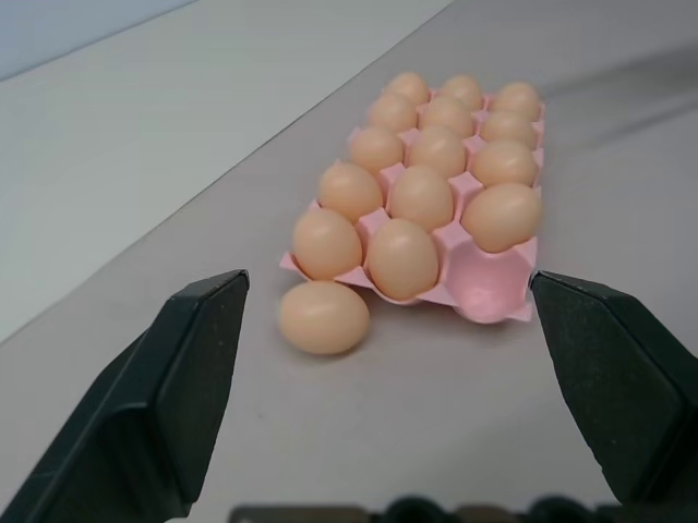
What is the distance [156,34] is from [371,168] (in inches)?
19.88

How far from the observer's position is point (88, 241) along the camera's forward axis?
308 millimetres

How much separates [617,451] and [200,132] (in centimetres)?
41.0

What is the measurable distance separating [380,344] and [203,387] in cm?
16.3

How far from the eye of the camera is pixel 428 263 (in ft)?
0.746

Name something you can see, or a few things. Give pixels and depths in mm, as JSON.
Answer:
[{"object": "loose egg", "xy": [322, 317], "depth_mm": 211}]

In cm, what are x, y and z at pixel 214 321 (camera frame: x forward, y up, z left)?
(7.9, -1.1, 2.5)

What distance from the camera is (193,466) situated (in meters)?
0.069

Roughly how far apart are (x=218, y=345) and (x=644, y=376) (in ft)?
0.239

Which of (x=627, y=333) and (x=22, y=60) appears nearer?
(x=627, y=333)

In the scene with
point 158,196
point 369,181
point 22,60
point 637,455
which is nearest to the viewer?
point 637,455

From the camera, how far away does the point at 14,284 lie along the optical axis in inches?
11.12

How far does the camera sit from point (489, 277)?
0.243 m

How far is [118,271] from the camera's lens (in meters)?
0.283

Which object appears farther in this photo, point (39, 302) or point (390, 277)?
point (39, 302)

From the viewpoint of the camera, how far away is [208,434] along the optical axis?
0.076m

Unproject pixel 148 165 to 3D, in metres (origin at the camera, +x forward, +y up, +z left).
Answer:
(0.372, 0.085, 0.175)

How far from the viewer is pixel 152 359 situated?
0.064 metres
